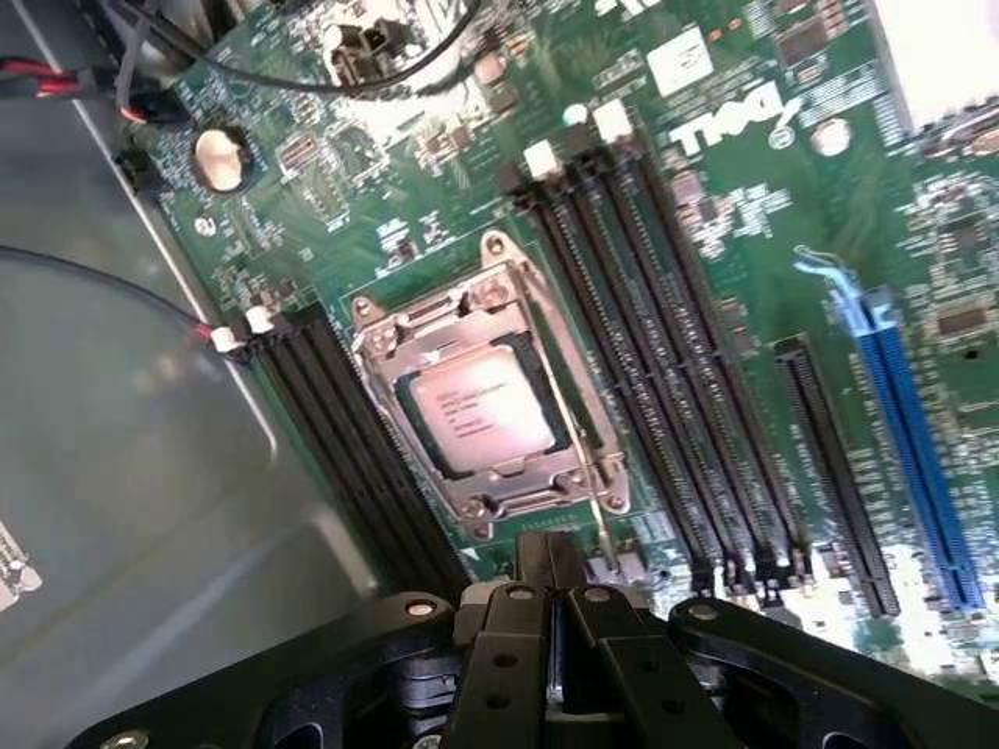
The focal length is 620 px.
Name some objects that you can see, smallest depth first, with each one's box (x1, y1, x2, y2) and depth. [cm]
1. blue PCIe slot: [796, 259, 985, 612]; 15.0 cm
2. black cable: [120, 0, 484, 95]; 16.4 cm
3. green motherboard: [130, 0, 999, 682]; 16.6 cm
4. black RAM slot: [774, 339, 901, 616]; 16.6 cm
5. black RAM slot: [624, 144, 810, 577]; 17.3 cm
6. black RAM slot: [585, 150, 779, 580]; 17.7 cm
7. black cable: [114, 0, 159, 111]; 17.9 cm
8. black RAM slot: [560, 183, 746, 588]; 18.3 cm
9. black expansion slot: [498, 164, 718, 595]; 19.4 cm
10. metal CPU socket: [354, 251, 627, 524]; 20.4 cm
11. black cable: [0, 245, 208, 331]; 20.7 cm
12. black expansion slot: [253, 304, 470, 602]; 23.5 cm

